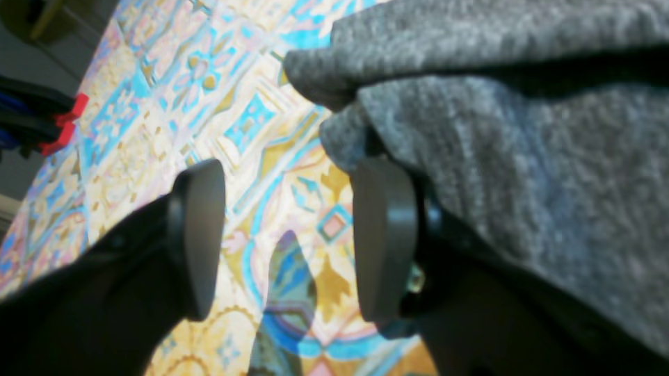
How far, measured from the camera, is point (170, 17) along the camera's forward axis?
1.204ft

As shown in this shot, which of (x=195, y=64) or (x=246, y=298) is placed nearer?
(x=246, y=298)

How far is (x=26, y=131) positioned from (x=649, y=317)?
467 millimetres

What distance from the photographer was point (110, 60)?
44.3 cm

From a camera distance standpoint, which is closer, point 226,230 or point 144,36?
point 226,230

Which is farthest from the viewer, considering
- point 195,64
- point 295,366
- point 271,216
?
point 195,64

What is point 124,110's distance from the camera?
330mm

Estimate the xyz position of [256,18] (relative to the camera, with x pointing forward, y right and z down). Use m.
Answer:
(0.252, -0.052, -0.112)

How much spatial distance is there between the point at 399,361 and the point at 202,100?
8.05 inches

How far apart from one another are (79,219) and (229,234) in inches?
7.61

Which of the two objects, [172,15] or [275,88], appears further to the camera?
[172,15]

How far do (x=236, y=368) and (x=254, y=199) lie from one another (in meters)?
0.070

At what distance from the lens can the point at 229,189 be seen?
18.2cm

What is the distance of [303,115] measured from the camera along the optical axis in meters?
0.173

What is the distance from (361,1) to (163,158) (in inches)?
5.95

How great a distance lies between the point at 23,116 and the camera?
351mm

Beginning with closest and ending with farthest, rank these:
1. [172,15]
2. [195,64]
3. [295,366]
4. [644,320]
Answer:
[644,320], [295,366], [195,64], [172,15]

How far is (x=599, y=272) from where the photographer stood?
0.083 meters

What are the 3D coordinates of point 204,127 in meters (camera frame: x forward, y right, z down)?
(0.225, -0.079, -0.037)

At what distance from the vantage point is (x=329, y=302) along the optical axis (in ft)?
0.393

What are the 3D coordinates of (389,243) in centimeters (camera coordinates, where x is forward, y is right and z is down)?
(8.1, 1.1, 1.2)

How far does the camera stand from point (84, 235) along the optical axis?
0.862 feet
